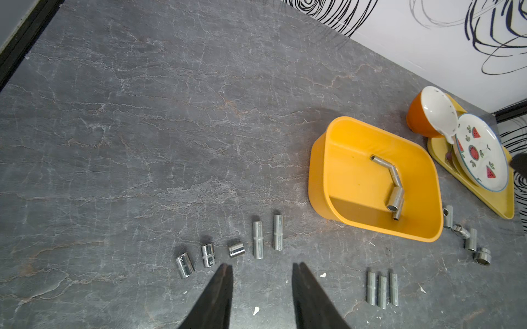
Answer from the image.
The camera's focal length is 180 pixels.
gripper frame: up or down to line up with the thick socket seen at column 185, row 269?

Down

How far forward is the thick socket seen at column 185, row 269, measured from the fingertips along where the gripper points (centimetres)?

9 centimetres

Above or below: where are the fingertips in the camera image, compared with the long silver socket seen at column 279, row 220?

Below

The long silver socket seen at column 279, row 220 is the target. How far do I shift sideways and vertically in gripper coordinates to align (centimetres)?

Right by 3 centimetres, down by 11 centimetres

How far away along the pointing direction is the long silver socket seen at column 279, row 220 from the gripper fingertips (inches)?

6 inches

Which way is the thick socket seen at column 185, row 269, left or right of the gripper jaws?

Left

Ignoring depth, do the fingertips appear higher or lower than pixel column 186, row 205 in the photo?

Lower

